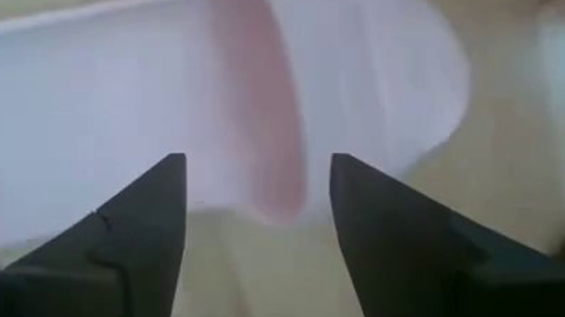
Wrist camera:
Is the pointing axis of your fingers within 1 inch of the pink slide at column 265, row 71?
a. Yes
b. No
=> a
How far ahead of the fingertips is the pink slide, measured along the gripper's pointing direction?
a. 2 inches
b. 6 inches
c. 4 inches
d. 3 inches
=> c
